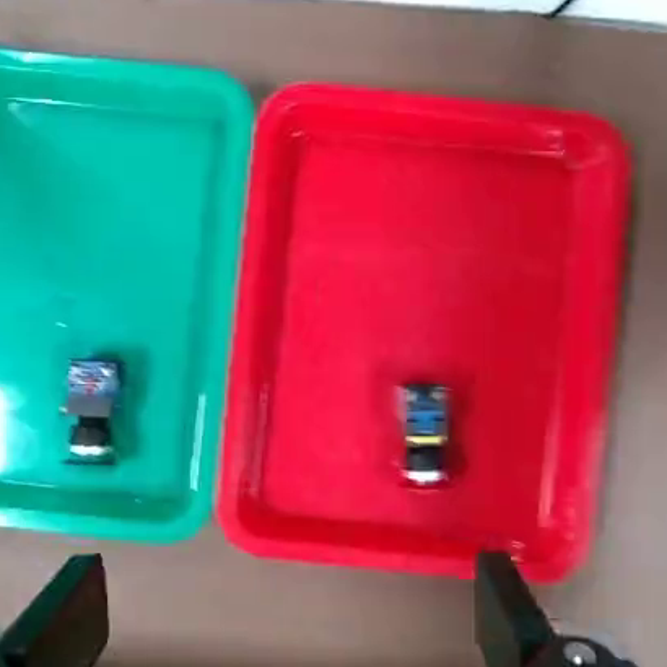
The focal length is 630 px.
1. I need the distance from the fingertips to the red tray near column 435, row 238. Use cm. A rough figure will do. Number only.
34
2. pointing at the green tray near column 56, row 200: required horizontal and vertical move
Use cm. A rough figure will do.
20 left, 12 up
3. Forward distance along the tool axis, fingertips to the green tray near column 56, row 200 (cm)? A rough figure will do. Number only.
32
